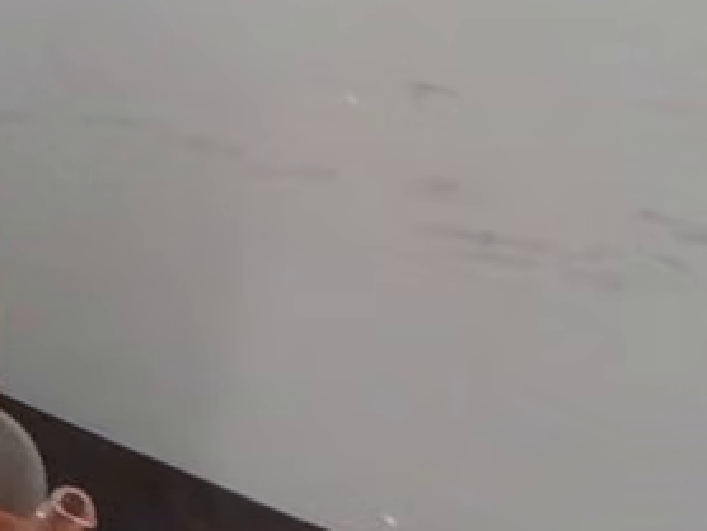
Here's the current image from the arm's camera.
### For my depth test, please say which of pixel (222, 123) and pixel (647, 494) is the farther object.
pixel (222, 123)

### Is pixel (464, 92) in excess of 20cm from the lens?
Yes.

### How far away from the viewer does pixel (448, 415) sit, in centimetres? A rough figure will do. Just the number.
47

